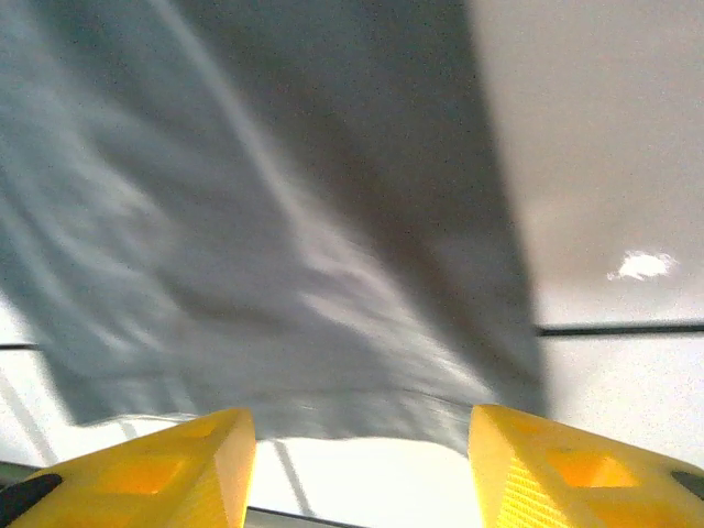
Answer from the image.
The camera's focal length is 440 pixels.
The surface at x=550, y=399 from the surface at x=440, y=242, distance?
Approximately 6.0 cm
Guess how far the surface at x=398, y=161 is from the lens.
Approximately 11.8 cm
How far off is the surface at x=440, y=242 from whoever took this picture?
Approximately 12.4 cm
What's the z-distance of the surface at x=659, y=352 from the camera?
Approximately 11.5 cm
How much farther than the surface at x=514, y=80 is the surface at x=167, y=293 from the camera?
Approximately 7.5 cm
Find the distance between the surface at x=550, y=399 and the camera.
Approximately 13.2 cm
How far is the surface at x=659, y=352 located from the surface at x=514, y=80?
Approximately 8.1 cm
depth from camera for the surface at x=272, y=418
Approximately 18.5 cm
